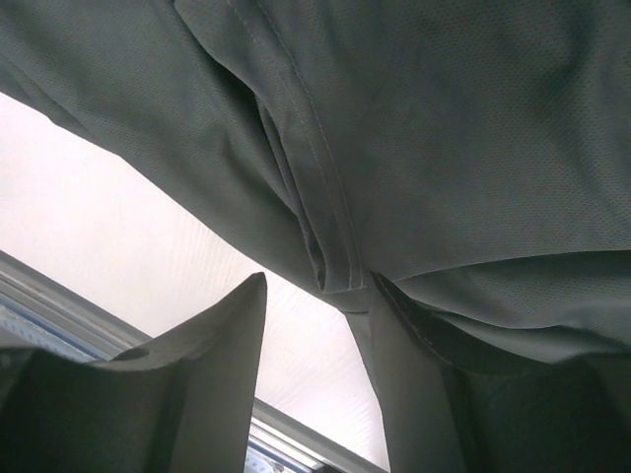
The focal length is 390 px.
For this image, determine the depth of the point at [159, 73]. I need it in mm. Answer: 169
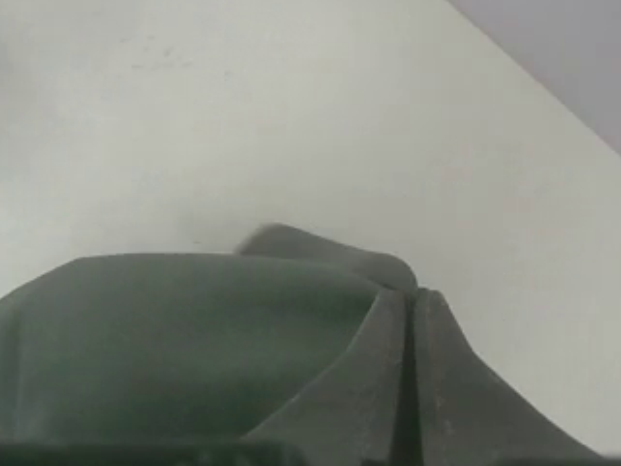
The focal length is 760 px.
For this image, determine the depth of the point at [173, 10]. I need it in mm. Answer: 684
